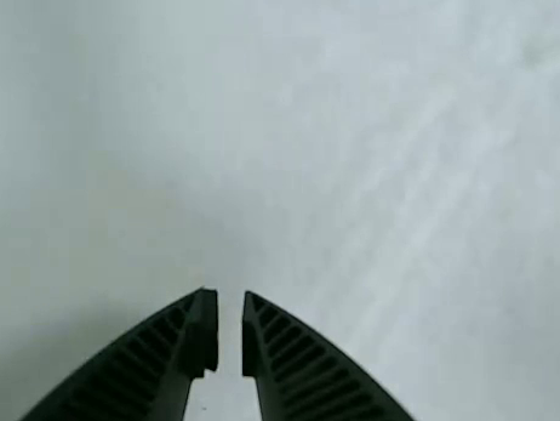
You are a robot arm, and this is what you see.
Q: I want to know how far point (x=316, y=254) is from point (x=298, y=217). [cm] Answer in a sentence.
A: The distance separating point (x=316, y=254) and point (x=298, y=217) is roughly 1.2cm.
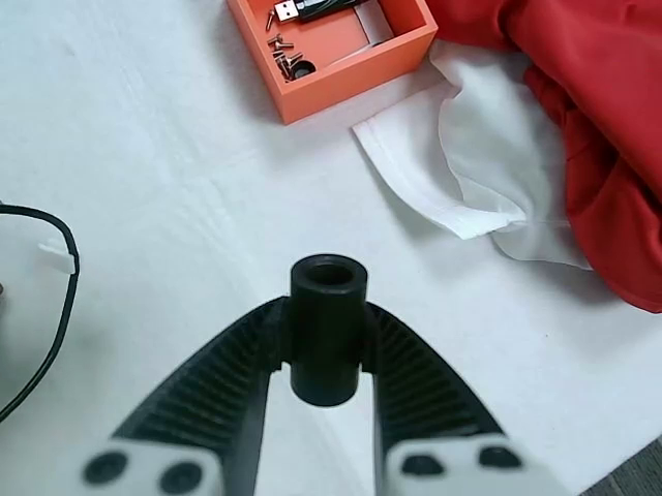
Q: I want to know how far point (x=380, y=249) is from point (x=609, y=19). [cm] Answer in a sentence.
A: The distance separating point (x=380, y=249) and point (x=609, y=19) is roughly 17.7cm.
